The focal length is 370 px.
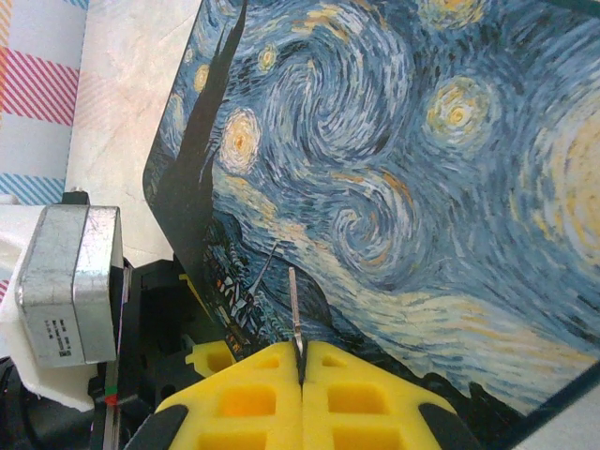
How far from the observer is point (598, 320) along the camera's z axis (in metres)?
0.062

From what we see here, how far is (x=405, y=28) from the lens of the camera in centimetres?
8.8

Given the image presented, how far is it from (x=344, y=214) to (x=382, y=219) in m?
0.012

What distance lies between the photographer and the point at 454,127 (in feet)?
0.260

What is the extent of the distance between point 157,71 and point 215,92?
0.246 meters

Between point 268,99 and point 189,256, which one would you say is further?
point 189,256

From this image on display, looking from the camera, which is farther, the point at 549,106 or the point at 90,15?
the point at 90,15

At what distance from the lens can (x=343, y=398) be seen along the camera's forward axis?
73mm

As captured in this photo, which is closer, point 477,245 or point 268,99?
point 477,245

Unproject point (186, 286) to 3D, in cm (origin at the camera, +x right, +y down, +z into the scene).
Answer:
(-5.2, 2.8, 17.4)

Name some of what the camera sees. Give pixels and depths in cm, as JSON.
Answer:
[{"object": "key", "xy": [293, 306], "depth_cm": 10.9}]

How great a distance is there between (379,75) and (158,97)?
30.4cm

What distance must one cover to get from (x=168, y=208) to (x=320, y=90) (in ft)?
0.325

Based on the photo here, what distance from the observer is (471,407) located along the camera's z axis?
0.076 metres

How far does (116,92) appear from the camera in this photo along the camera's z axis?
16.46 inches

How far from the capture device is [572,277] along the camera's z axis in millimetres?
64

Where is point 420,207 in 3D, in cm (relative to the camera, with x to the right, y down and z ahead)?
(2.9, -0.4, 8.4)

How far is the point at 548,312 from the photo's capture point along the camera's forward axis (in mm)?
66
